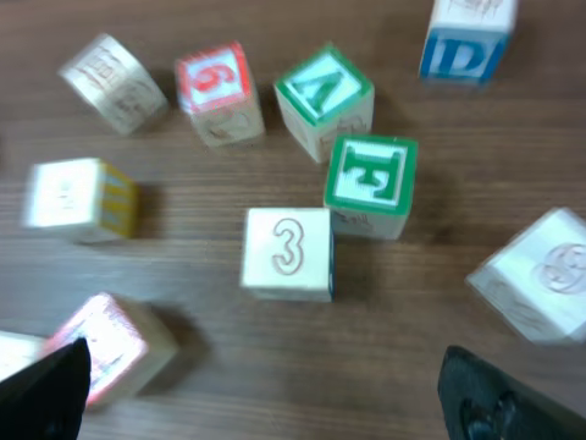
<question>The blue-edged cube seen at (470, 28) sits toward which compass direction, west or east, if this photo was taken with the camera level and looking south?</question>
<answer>West</answer>
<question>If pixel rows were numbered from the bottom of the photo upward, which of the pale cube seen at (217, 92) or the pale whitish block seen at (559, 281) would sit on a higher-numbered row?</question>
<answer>The pale cube</answer>
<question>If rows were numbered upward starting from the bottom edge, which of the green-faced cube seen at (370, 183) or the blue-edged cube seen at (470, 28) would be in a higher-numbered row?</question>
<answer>The blue-edged cube</answer>
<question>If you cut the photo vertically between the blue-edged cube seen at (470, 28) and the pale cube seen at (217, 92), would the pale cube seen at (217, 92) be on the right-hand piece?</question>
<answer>No</answer>
